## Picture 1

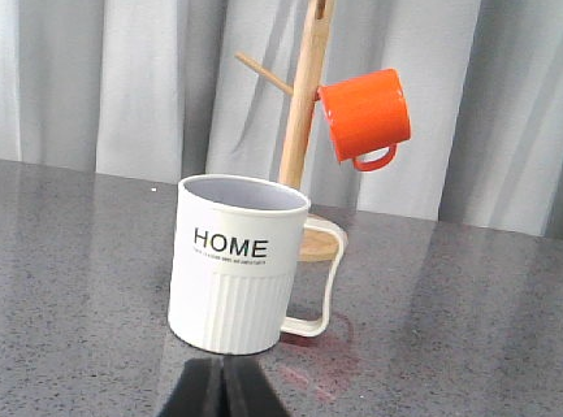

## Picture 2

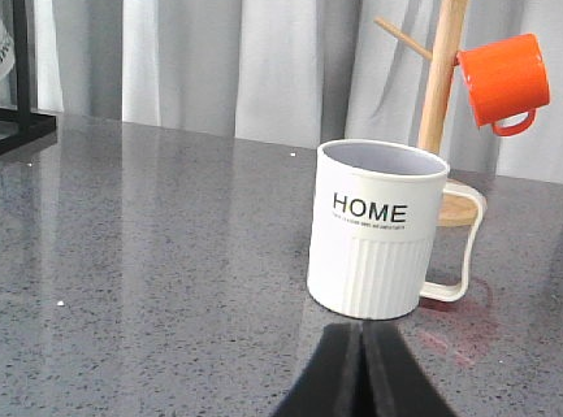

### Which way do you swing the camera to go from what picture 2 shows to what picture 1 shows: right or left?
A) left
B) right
B)

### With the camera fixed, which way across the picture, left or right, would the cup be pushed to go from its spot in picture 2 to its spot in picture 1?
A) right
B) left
B)

